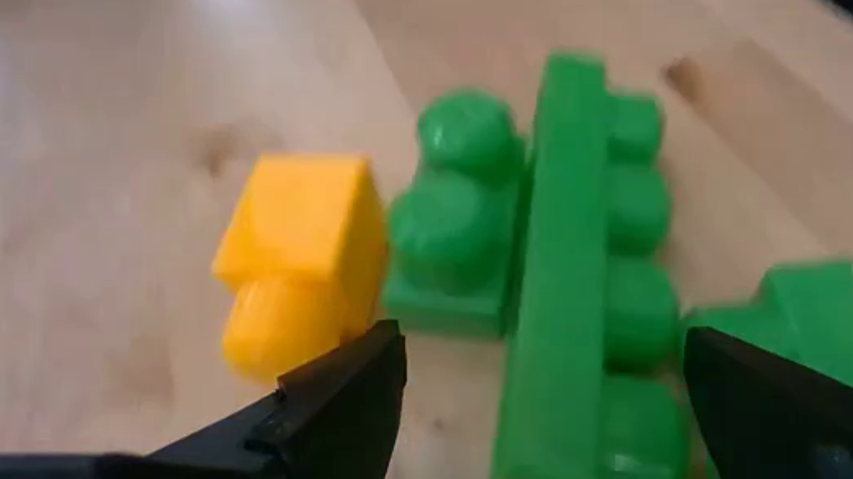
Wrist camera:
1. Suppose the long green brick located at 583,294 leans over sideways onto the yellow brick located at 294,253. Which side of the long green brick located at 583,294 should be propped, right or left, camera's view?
left
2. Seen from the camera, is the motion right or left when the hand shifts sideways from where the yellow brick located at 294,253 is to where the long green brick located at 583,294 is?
right
